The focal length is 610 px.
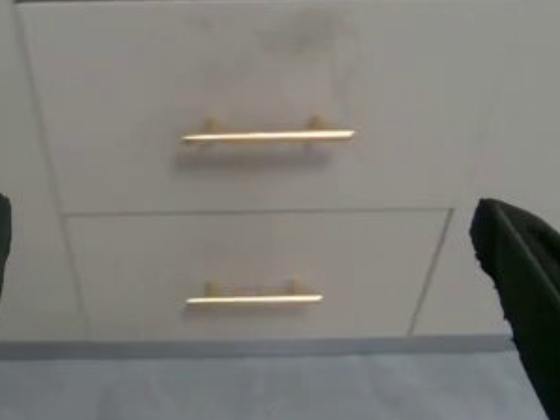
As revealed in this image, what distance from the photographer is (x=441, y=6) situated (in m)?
0.508

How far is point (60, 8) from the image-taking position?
465 millimetres

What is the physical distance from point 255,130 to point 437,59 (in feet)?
0.545

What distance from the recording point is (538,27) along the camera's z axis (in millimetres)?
533

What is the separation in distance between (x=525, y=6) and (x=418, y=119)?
0.123 m

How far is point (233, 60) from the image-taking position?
0.518 metres

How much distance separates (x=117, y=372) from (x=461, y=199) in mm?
466

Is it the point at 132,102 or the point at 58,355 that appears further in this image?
the point at 58,355

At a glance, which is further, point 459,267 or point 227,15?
point 459,267

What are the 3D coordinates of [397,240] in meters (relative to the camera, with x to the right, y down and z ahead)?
(0.128, 0.035, 0.699)

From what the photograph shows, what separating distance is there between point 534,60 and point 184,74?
11.78 inches

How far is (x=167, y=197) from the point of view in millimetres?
616

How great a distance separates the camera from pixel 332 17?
502mm

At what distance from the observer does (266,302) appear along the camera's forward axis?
2.473 ft

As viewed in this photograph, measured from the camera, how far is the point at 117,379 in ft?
2.501

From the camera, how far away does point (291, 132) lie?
0.569 m

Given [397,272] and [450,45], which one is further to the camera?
[397,272]

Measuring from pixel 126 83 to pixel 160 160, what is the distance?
90 mm

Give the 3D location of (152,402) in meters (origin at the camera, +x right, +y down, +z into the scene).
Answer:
(-0.160, 0.241, 0.747)

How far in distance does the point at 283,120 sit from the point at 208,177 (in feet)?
0.313

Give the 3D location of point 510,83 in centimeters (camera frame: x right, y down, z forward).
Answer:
(20.0, -11.1, 57.0)
